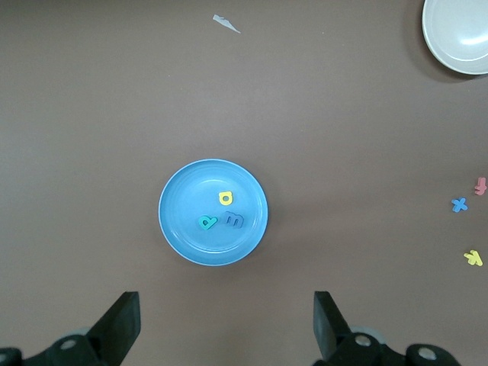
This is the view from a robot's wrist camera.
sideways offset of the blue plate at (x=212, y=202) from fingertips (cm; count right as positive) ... -5.4
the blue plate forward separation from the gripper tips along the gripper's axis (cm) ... 38.8
